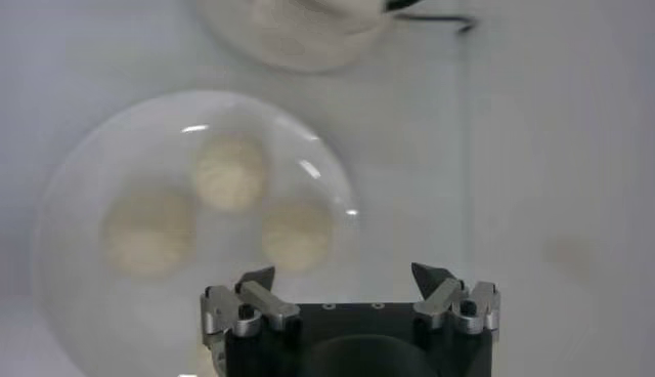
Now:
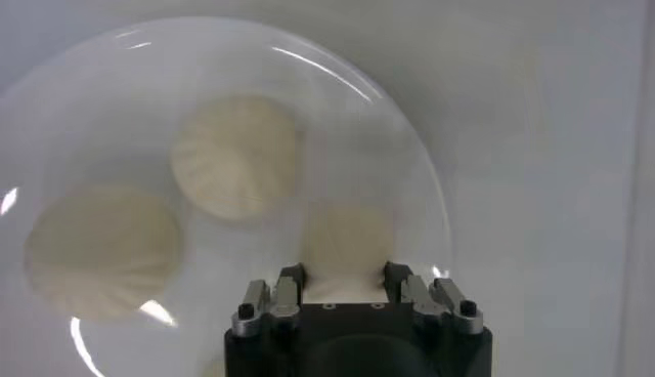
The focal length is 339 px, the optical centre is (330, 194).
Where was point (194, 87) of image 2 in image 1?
[199, 133]
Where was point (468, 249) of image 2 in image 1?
[369, 231]
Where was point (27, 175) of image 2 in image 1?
[93, 186]
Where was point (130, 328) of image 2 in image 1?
[155, 288]
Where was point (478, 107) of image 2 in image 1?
[368, 145]
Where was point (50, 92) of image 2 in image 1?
[113, 135]
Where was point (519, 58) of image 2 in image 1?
[389, 118]
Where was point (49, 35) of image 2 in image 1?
[104, 101]
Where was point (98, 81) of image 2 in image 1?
[141, 128]
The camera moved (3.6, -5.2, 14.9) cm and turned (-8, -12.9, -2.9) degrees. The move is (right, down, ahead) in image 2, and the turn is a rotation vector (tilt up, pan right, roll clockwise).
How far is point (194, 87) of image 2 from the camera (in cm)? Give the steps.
Same point in image 1: (199, 133)
Lens distortion: small
With the camera's turn undone = (199, 133) rotated by (8, 12.9, 2.9) degrees = (282, 83)
Disparity in x = 282 - 194 = 88 px
Pixels from centre = 282 - 330 = -48 px
Depth = (focal length · move right - pixels from centre · move ahead) / disparity = (339 · 3.6 - (-48) · 14.9) / 88 = (1220.4 - (-715.2)) / 88 = 1935.6 / 88 = 22.0 cm
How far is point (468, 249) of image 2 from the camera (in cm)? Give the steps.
Same point in image 1: (369, 231)
Lens distortion: small
With the camera's turn undone = (369, 231) rotated by (8, 12.9, 2.9) degrees = (449, 188)
Disparity in y = 188 - 249 = -61 px
Pixels from centre = 188 - 194 = -6 px
Depth = (focal length · move down - pixels from centre · move ahead) / disparity = (339 · (-5.2) - (-6) · 14.9) / (-61) = (-1762.8 - (-89.4)) / (-61) = -1673.4 / (-61) = 27.4 cm
